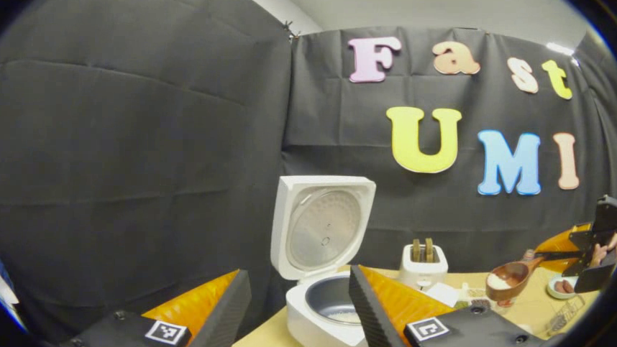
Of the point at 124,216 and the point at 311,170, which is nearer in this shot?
the point at 124,216

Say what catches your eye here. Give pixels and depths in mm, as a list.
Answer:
- open rice cooker (326,268): 510 mm

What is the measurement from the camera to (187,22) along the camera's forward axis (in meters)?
0.627

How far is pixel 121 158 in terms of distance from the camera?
0.506m

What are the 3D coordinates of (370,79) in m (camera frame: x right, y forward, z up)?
(0.326, 1.070, 0.551)

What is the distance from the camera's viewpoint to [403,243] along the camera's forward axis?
0.910 m

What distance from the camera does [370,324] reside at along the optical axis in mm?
87

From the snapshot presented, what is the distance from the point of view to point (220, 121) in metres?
0.853

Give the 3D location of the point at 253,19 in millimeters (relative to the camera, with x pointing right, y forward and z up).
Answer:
(-293, 975, 965)

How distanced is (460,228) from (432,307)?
94.7 cm

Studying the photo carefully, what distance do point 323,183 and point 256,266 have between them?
2.713ft

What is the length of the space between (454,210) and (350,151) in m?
0.566

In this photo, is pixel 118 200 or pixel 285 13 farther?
pixel 285 13

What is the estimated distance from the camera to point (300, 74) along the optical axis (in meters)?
1.248

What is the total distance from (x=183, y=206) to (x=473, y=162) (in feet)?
3.841

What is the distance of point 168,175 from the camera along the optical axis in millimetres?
663

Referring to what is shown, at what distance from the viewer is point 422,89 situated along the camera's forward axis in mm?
943

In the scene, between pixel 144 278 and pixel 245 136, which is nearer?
pixel 144 278
